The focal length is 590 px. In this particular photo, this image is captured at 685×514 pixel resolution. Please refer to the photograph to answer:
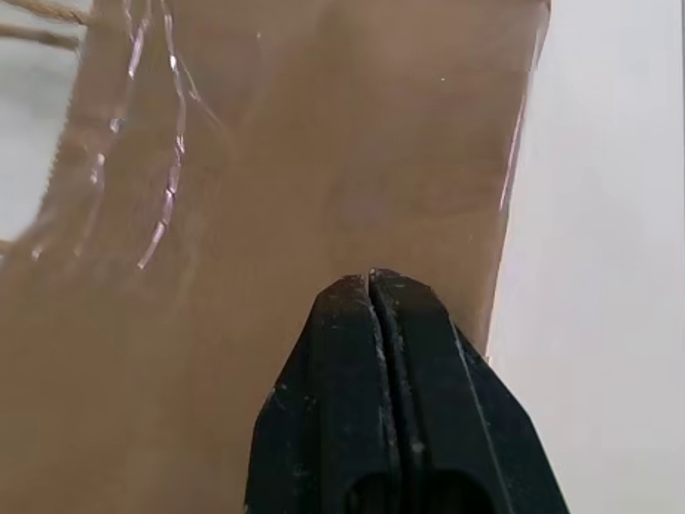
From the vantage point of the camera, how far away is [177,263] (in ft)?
0.355

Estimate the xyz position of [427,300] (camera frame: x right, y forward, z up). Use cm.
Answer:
(1.1, 7.9, -0.6)

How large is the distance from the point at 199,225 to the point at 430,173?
45mm

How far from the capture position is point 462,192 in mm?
113

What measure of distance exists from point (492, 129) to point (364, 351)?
67 millimetres

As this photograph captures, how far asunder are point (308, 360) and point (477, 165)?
62 millimetres

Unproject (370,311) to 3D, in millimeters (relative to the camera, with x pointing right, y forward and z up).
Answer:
(4, 77, -7)

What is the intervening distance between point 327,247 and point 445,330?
1.66 inches

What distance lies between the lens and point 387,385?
0.067 m

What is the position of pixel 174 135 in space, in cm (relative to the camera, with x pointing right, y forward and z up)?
(-3.4, 11.5, 2.5)

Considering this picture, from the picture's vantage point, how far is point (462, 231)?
0.112 meters

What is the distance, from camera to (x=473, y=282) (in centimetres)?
11.3

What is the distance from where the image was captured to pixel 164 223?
11.0cm

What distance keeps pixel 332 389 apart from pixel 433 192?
5.7cm

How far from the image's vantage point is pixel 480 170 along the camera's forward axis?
4.55 inches

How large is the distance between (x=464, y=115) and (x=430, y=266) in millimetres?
32

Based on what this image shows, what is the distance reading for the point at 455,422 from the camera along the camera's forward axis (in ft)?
0.203

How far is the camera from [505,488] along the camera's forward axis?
5.8 cm
